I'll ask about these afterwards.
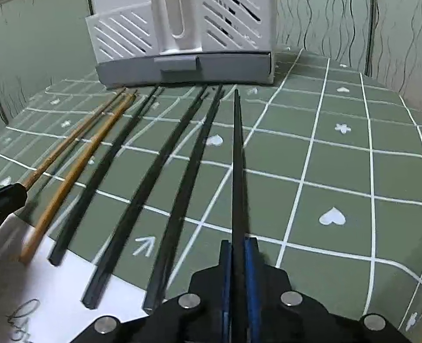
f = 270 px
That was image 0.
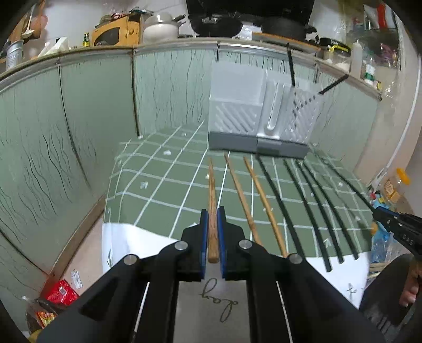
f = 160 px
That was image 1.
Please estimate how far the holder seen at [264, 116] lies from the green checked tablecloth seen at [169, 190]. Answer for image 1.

23.2 cm

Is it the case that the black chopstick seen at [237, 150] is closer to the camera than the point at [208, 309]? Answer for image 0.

no

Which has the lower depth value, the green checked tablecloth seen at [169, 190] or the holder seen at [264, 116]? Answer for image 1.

the green checked tablecloth

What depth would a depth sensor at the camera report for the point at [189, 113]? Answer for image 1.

76.9 cm

